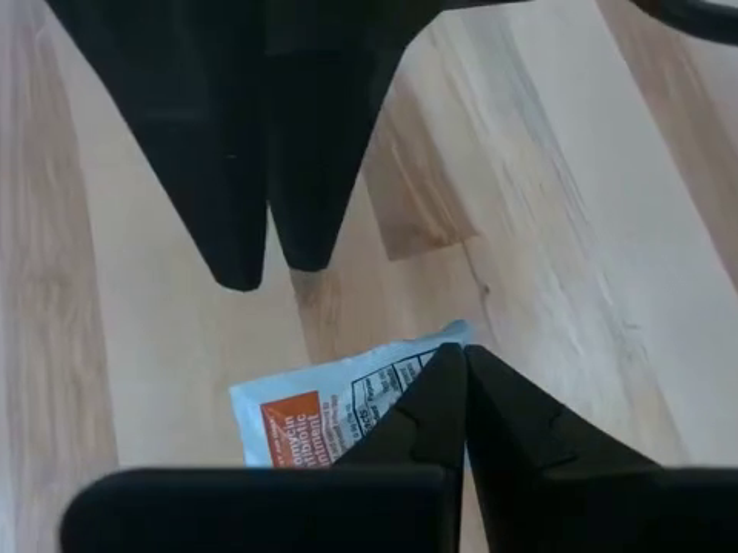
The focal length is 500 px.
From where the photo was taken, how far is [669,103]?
0.214 m

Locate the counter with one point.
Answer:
(661, 231)

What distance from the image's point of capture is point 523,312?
202mm

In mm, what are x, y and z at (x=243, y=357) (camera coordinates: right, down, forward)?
(-53, 34, 219)

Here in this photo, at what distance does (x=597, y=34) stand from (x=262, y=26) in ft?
0.665

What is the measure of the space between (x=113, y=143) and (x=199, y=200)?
19.1cm

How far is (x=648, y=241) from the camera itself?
0.655ft

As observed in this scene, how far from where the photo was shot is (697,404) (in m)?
0.180

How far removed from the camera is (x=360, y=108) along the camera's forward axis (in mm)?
113

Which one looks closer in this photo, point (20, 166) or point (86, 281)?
point (86, 281)

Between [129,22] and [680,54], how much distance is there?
0.233 m

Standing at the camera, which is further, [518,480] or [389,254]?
[389,254]

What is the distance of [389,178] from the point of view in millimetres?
229

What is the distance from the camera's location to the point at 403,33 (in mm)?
115

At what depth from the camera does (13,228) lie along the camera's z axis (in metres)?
0.258

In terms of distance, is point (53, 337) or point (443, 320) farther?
point (53, 337)

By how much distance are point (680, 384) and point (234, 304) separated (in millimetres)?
187

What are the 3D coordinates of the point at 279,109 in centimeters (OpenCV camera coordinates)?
(-2.1, -3.9, 12.0)
